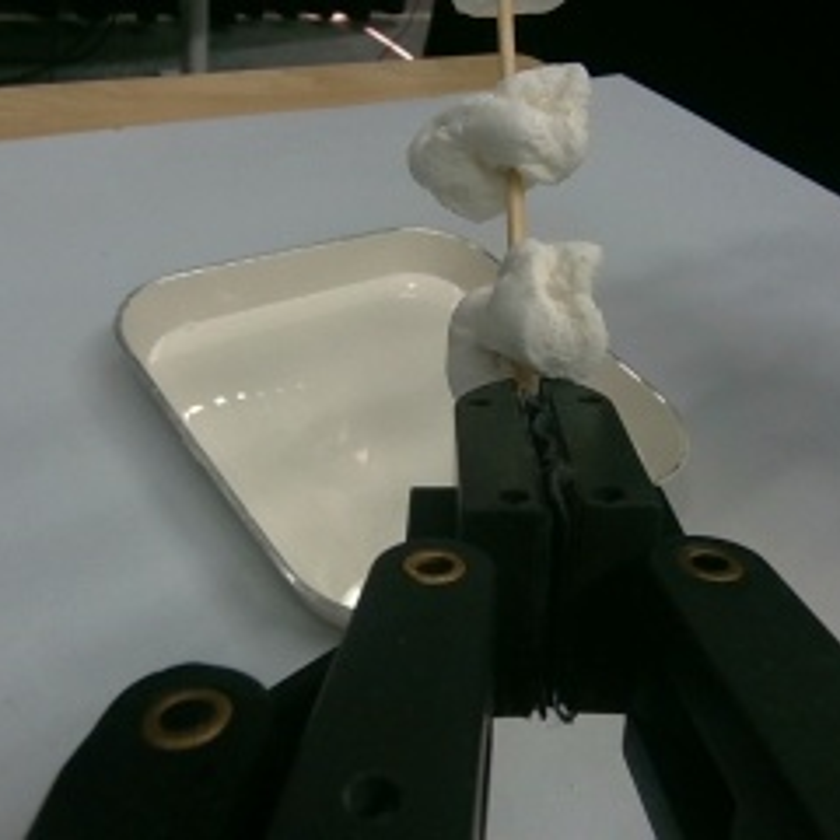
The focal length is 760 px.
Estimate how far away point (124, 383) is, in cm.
23.9
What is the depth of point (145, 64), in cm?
179.1
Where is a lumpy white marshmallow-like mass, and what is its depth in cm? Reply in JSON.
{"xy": [512, 131], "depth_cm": 9.9}
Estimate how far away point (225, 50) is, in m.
1.992
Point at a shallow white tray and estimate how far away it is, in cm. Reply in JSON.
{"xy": [281, 341], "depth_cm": 26.7}
